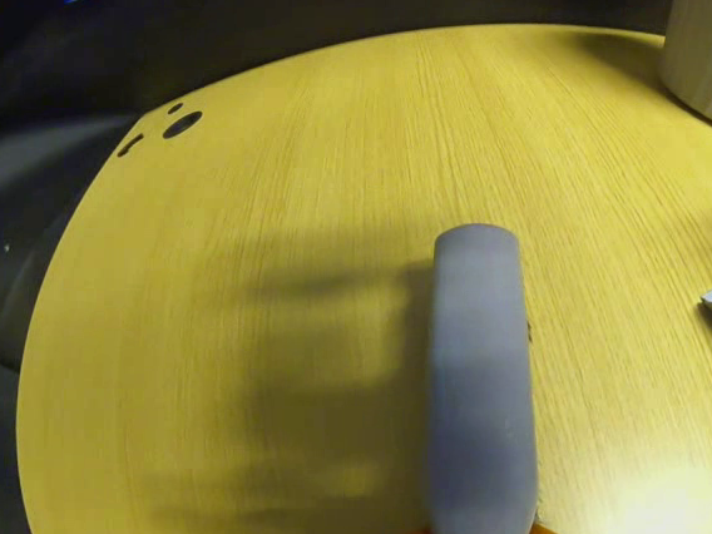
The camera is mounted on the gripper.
distance from the yellow wooden desktop near <247, 263> to the surface at <498, 52>: 12.7 inches
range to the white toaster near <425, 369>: Not in this picture
